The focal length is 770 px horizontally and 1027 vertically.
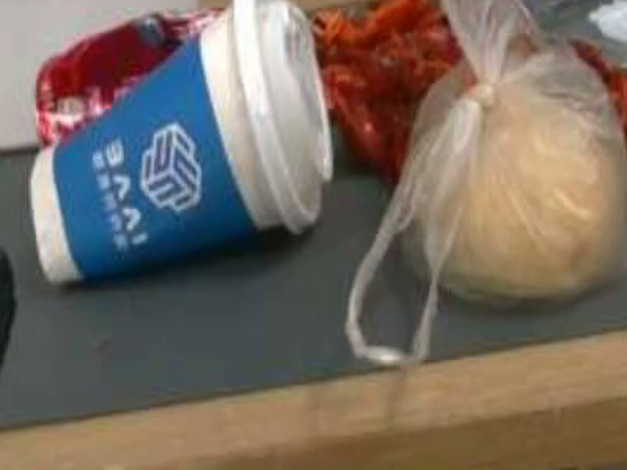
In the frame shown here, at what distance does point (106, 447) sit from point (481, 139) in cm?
15.8

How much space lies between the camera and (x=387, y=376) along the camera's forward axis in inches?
10.72

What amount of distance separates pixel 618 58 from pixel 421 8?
0.113 meters

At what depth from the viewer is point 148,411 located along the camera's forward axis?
0.274 m

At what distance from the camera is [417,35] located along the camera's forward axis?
43.4cm

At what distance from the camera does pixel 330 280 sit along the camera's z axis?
321mm

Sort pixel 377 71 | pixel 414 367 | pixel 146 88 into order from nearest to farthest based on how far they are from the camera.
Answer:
1. pixel 414 367
2. pixel 146 88
3. pixel 377 71

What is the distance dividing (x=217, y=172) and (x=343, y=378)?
84 millimetres

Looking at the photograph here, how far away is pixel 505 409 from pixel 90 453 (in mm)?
138

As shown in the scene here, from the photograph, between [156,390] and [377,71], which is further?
[377,71]

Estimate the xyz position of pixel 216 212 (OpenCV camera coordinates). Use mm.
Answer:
(-41, -7, 320)

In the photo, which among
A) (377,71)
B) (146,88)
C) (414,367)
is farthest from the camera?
(377,71)

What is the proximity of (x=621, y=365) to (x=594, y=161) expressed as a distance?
5.4cm

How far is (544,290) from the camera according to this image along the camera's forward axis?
0.929 ft

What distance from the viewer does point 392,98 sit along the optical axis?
39.4 cm

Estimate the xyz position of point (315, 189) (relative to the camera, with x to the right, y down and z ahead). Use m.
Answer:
(0.000, -0.015, 0.330)

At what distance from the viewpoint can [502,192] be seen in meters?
0.282

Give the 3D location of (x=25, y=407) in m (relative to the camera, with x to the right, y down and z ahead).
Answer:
(-0.107, 0.048, 0.282)

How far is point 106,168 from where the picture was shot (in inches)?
12.72

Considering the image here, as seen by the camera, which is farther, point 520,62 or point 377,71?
point 377,71

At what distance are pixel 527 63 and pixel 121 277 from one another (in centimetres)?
18.5

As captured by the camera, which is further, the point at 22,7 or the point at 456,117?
the point at 22,7

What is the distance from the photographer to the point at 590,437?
0.257 m
